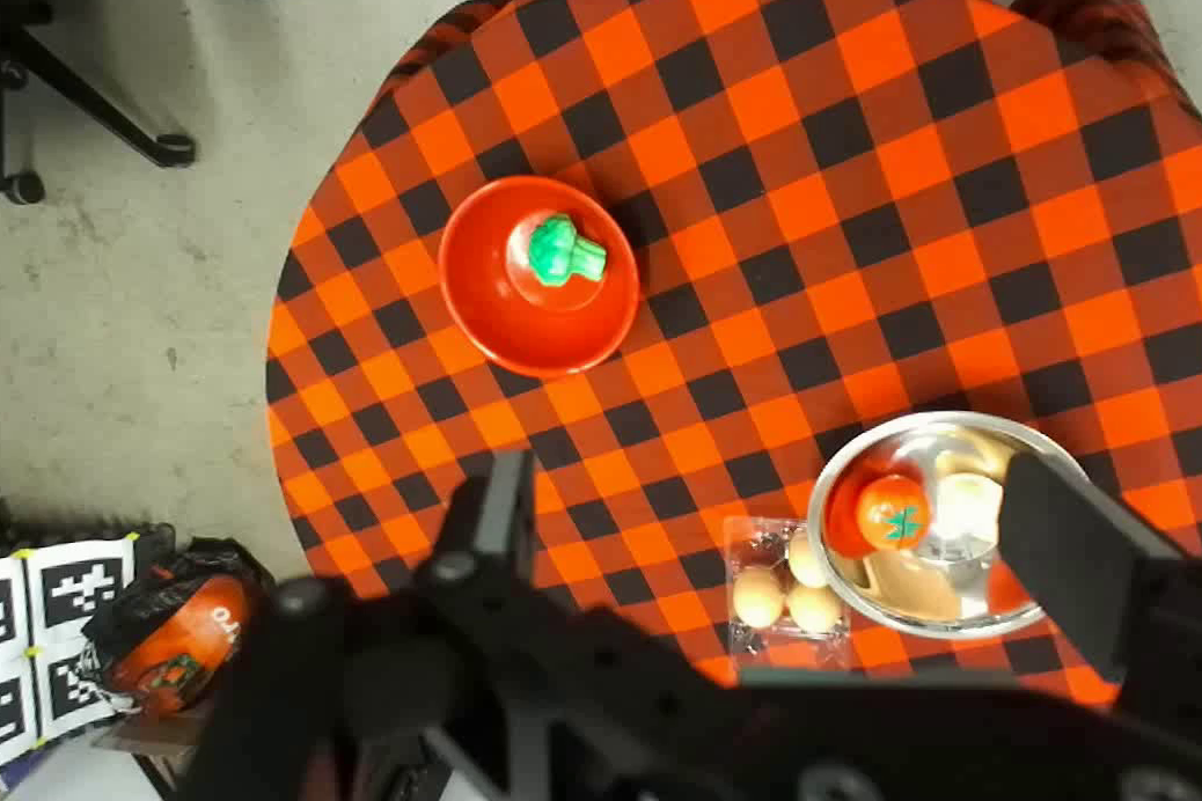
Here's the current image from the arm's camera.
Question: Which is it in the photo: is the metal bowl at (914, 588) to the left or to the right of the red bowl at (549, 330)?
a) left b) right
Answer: b) right

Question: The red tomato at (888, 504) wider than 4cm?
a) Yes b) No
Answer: a) Yes

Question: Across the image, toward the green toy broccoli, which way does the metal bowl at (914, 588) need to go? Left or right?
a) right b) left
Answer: b) left

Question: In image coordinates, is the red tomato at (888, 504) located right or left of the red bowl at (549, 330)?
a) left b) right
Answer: b) right

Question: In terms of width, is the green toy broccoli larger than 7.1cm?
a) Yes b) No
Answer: b) No

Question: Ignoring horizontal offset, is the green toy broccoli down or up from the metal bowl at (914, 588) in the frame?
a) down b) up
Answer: b) up

